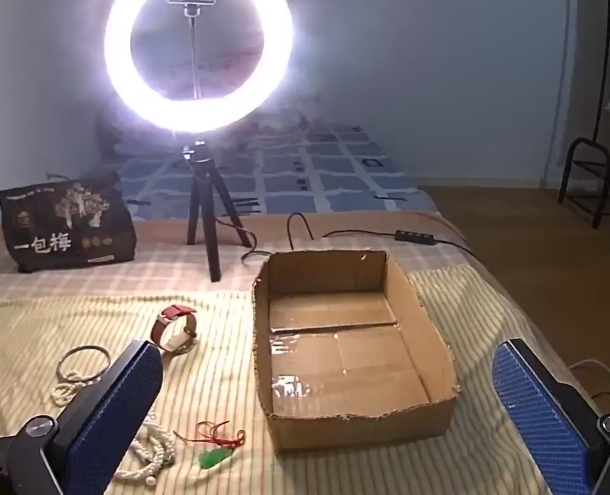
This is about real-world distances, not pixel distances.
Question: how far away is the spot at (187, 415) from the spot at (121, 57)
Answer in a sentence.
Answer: Measured point to point, the spot at (121, 57) and the spot at (187, 415) are 457 millimetres apart.

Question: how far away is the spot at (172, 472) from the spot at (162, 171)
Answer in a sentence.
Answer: Measured point to point, the spot at (162, 171) and the spot at (172, 472) are 949 millimetres apart.

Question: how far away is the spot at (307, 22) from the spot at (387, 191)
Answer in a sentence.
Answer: Measured point to point, the spot at (387, 191) and the spot at (307, 22) are 1044 millimetres apart.

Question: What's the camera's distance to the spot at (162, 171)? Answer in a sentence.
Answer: The camera sees the spot at (162, 171) at a depth of 1090 millimetres.

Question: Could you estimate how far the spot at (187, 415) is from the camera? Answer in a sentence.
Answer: The distance from the camera to the spot at (187, 415) is 352 millimetres.

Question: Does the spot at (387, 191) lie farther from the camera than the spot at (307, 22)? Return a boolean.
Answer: False

